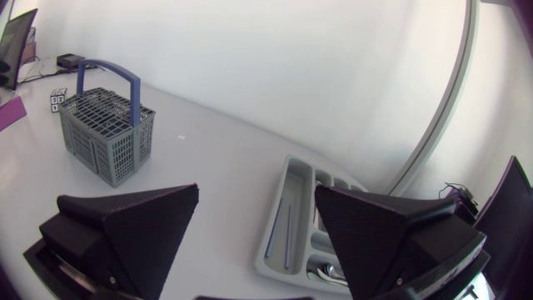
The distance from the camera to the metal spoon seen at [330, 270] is 292 millimeters.
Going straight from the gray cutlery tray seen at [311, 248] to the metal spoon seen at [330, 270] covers 71 millimeters.
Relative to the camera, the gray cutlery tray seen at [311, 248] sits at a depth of 303 millimeters.
